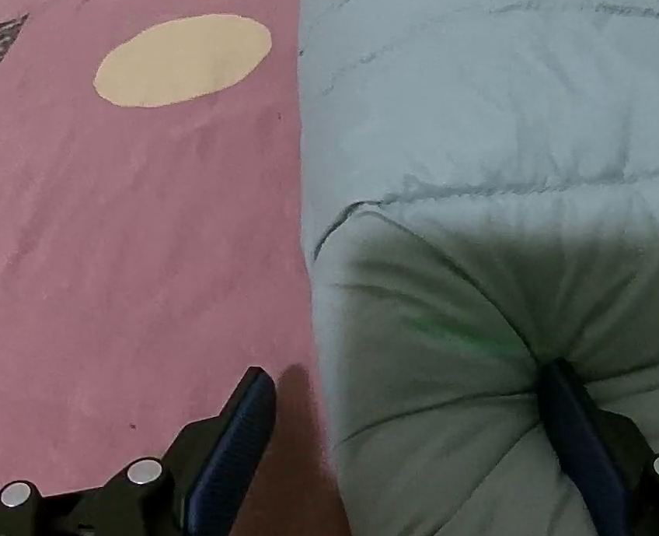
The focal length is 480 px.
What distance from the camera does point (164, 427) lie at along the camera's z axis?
132 millimetres

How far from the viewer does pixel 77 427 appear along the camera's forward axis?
0.431ft

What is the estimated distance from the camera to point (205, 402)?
138mm

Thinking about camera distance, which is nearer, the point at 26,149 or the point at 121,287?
the point at 121,287

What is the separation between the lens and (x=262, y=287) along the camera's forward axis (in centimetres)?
16.0

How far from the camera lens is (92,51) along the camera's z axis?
253 mm

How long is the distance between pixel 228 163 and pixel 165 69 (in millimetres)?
92

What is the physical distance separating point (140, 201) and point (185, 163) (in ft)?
0.084

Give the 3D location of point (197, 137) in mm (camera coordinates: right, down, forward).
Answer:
(-61, -57, 205)

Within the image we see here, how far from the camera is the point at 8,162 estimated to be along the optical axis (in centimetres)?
20.2

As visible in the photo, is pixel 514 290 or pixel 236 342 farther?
pixel 236 342

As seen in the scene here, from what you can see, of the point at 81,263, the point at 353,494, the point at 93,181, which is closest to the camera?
the point at 353,494

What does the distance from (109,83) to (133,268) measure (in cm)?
13.1

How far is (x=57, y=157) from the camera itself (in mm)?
202

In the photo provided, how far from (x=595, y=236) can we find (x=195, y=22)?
10.32 inches

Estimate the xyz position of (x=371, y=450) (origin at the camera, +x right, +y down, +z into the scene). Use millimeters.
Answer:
(8, 38, 95)

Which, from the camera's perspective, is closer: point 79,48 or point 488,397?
point 488,397

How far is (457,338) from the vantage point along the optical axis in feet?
0.325

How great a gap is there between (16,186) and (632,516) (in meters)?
0.253

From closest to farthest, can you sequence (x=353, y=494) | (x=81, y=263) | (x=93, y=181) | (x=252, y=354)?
(x=353, y=494), (x=252, y=354), (x=81, y=263), (x=93, y=181)

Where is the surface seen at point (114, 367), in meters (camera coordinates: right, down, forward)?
(-0.072, 0.032, 0.144)

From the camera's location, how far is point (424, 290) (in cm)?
10.1

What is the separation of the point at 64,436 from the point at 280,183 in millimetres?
122
